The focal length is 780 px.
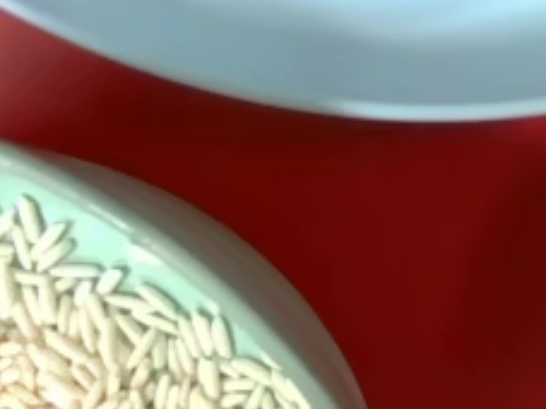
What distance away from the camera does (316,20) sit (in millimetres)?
101

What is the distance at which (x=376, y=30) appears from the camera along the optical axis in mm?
100

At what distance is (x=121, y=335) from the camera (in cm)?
11.1

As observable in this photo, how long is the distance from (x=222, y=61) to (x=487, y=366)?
0.190ft

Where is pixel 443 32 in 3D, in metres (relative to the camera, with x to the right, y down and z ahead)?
(0.022, -0.022, 0.099)

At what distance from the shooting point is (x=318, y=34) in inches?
3.96

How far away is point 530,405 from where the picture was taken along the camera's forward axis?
11.3cm

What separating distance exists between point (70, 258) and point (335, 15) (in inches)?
1.86

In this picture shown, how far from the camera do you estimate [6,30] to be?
0.113m

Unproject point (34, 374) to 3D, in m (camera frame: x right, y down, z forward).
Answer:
(-0.032, 0.023, 0.113)

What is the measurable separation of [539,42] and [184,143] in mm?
49

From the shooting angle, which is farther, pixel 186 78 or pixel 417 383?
pixel 417 383

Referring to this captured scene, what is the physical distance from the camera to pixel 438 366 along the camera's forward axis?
114 mm

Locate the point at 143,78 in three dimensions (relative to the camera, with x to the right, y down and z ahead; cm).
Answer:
(-1.7, -1.7, 11.1)

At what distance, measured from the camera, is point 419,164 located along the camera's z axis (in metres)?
0.108

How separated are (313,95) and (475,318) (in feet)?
0.139

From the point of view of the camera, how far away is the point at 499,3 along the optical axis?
98 mm

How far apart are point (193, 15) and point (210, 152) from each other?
1.9cm

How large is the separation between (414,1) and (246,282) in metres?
0.042
